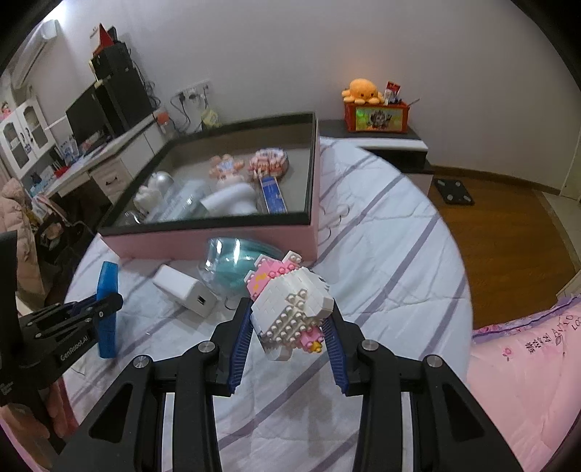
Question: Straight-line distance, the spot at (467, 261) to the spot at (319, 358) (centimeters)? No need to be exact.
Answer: It's about 115 cm.

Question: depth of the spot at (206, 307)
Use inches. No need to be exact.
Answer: The spot at (206, 307) sits about 7 in away.

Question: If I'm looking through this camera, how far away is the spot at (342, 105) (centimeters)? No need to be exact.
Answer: It's about 106 cm away.

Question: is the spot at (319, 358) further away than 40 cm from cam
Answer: No

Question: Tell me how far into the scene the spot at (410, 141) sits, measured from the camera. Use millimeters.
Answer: Approximately 883 mm.

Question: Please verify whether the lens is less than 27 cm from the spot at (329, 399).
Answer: Yes

